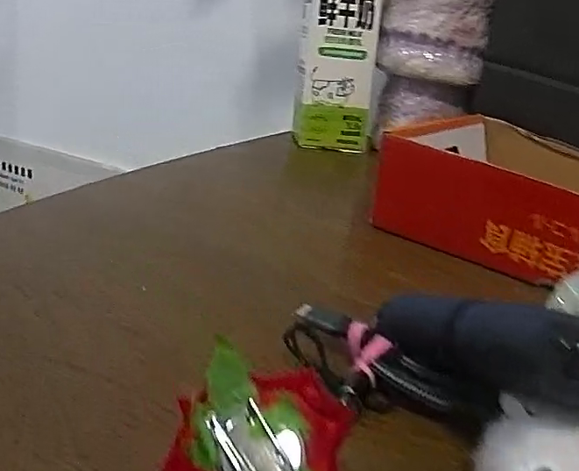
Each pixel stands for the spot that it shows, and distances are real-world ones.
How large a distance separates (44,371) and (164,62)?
797mm

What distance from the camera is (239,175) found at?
1.868ft

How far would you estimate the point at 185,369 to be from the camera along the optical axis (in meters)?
0.281

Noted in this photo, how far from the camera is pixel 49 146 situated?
1172 mm

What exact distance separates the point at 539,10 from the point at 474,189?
0.284m

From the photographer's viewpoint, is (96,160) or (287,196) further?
(96,160)

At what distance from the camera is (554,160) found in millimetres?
601

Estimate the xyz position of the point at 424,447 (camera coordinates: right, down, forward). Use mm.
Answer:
(55, 84, 247)

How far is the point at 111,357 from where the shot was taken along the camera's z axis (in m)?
0.282

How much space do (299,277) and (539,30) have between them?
39.6 centimetres

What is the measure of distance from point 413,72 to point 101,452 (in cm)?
53.8

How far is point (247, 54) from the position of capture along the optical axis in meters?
0.910

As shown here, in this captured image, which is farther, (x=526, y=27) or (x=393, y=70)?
(x=393, y=70)

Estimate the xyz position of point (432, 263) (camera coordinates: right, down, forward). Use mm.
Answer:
(96, 18, 432)

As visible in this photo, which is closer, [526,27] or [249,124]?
[526,27]

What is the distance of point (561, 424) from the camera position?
196 millimetres

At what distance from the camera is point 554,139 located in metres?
0.608

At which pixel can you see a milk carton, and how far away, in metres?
(341, 49), 0.664 metres

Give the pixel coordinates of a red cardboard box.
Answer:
(578, 237)
